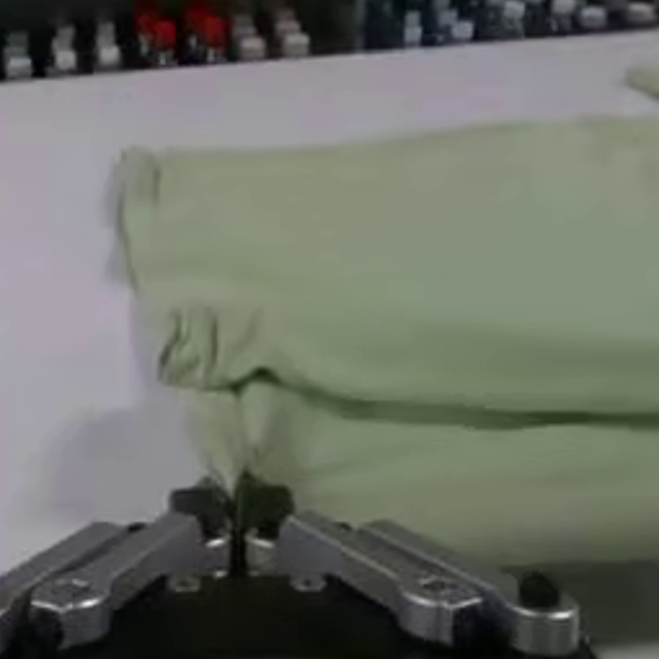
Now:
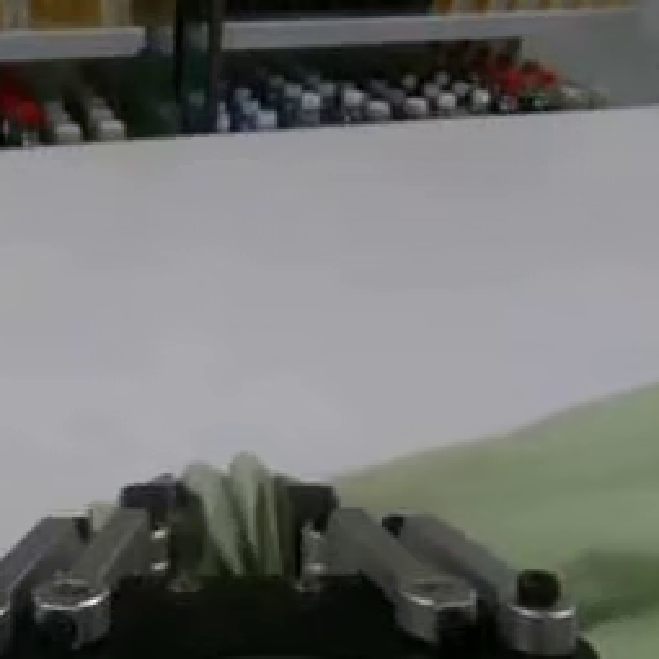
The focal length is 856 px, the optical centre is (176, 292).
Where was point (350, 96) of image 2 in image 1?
[560, 3]
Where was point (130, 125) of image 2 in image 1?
[315, 39]
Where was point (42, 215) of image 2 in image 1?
[148, 135]
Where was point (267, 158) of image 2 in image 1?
[383, 80]
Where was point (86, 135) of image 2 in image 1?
[270, 51]
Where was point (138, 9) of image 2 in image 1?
out of view
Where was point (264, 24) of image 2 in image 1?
out of view
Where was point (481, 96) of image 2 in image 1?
out of view
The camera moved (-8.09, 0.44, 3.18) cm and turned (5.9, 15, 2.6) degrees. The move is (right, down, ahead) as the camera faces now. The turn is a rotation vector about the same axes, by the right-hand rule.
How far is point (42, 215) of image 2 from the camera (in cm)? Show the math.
In image 1: (148, 135)
Lens distortion: small
Corrected for the turn = (148, 135) rotated by (-5.9, -15, -2.6) degrees = (-87, 227)
Shift in x = -87 − 42 = -129 px
Pixels from centre = -87 − 176 = -263 px
Depth = (focal length × move right − pixels from centre × move ahead) / shift = (856 × (-8.09) − (-263) × 3.18) / (-129) = (-6925.04 − (-836.34)) / (-129) = -6088.7 / (-129) = 47.2 cm
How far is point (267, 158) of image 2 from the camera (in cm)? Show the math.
In image 1: (383, 80)
Lens distortion: small
Corrected for the turn = (383, 80) rotated by (-5.9, -15, -2.6) degrees = (146, 173)
Shift in x = 146 − 267 = -121 px
Pixels from centre = 146 − 176 = -30 px
Depth = (focal length × move right − pixels from centre × move ahead) / shift = (856 × (-8.09) − (-30) × 3.18) / (-121) = (-6925.04 − (-95.4)) / (-121) = -6829.64 / (-121) = 56.4 cm
